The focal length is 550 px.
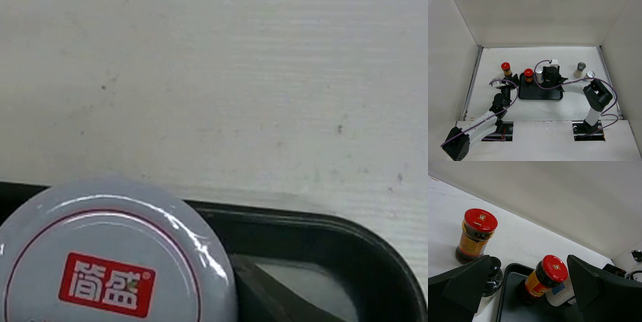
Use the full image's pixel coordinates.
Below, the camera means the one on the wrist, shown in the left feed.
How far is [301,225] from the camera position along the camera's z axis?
0.21 meters

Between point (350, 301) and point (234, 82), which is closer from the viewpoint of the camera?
point (350, 301)

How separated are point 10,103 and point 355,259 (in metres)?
0.16

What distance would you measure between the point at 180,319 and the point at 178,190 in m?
0.11

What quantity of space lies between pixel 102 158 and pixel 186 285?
0.12 m

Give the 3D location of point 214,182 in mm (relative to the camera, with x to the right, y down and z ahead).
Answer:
(-1, 9, 232)

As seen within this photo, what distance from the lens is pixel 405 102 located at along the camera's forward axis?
9.91 inches

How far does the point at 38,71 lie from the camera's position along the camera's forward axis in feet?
0.79

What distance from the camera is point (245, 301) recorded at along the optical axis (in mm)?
122

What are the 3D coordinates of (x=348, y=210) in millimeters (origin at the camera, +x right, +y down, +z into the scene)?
(54, 21, 234)

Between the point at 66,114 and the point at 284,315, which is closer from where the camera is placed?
the point at 284,315

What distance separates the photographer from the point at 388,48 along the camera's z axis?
0.26 metres

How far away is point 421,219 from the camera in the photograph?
236mm

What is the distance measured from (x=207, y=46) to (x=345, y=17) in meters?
0.06

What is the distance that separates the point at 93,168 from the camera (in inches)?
9.02

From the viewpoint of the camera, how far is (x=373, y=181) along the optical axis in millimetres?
239

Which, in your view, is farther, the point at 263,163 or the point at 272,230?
the point at 263,163
